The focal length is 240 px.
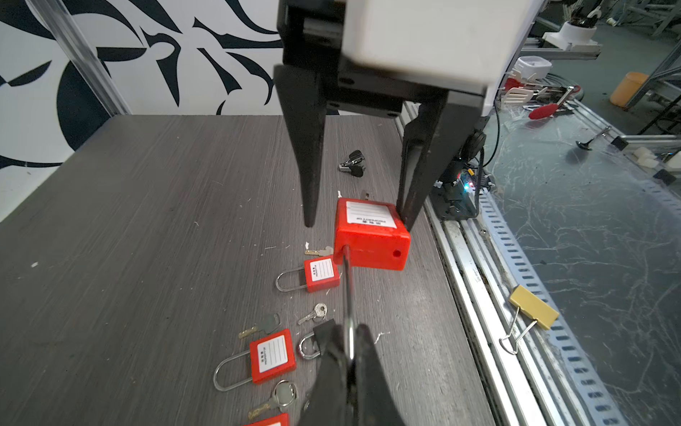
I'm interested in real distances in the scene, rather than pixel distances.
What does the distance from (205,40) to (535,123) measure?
2.789 ft

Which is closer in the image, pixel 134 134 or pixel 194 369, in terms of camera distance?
pixel 194 369

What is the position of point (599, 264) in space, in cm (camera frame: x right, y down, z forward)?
(40.8, 7.5, 36.8)

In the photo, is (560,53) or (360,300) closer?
(360,300)

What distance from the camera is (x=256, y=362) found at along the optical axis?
0.28 metres

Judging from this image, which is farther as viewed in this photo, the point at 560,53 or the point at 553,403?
the point at 560,53

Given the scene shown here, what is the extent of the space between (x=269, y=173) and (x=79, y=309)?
0.32m

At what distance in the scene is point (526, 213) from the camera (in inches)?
16.96

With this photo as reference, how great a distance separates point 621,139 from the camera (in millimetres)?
539

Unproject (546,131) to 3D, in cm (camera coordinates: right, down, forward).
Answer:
(52.8, -19.5, 59.0)

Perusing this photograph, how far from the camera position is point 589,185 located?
475 millimetres

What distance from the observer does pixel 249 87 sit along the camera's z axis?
64.5cm

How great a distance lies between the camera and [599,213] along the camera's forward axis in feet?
1.42

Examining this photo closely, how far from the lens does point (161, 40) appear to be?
0.56 meters

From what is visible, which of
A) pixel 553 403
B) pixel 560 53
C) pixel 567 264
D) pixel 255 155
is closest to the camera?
pixel 553 403

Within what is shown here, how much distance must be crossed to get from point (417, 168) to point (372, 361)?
0.310 ft

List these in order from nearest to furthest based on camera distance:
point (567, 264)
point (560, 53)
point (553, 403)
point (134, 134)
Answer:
point (553, 403)
point (567, 264)
point (134, 134)
point (560, 53)

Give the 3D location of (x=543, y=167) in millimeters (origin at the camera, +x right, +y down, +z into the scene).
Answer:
(443, -93, 506)

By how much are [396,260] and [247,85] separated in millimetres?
679

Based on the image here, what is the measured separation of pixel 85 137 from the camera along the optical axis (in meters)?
0.58

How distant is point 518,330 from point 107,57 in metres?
0.96

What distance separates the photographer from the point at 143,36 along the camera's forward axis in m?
0.55

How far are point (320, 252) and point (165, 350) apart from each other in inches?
8.58
